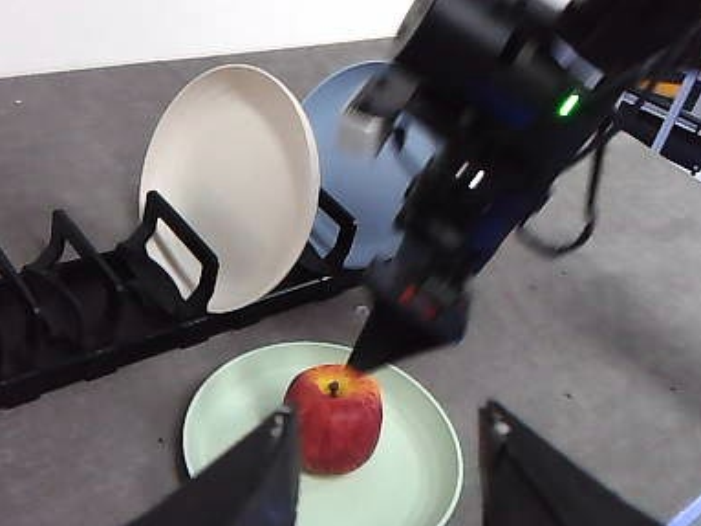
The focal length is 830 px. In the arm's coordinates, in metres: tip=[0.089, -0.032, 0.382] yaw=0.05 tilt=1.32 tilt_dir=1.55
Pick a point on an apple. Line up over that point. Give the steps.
Apple: pixel (339, 415)
Where the gripper would land: below the picture
Gap right in the picture ≈ 0.040 m
Gap up in the picture ≈ 0.314 m
Picture right, in the arm's axes = (cos(yaw), sin(yaw)) = (cos(0.05), sin(0.05)) = (0.999, 0.050)
Picture up, in the arm's axes = (-sin(yaw), cos(yaw)) = (-0.050, 0.999)
Move = gap right * picture right + gap up * picture up = 0.040 * (0.999, 0.050) + 0.314 * (-0.050, 0.999) = (0.024, 0.316) m
Target = tip + move = (0.089, -0.032) + (0.024, 0.316) = (0.113, 0.284) m
Distance to move = sqrt(0.024^2 + 0.316^2) = 0.317 m
Lined up to begin with (within 0.02 m)? 0.317 >= 0.02, so no
